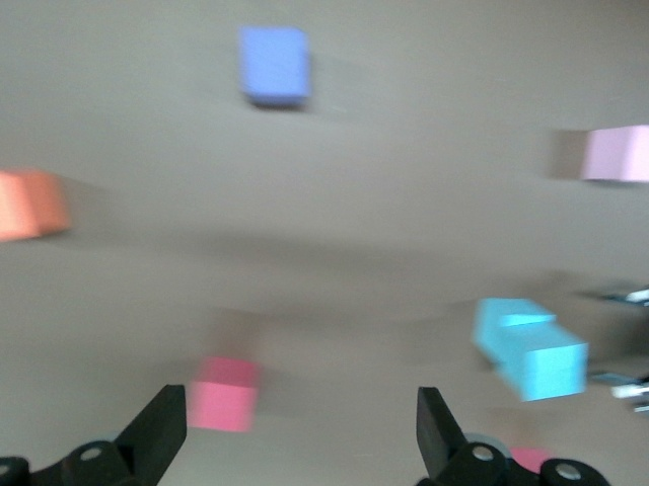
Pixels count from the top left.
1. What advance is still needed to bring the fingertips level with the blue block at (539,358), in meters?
0.240 m.
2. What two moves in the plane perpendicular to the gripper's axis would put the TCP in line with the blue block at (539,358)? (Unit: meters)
The gripper should go 0.233 m right and 0.077 m down.
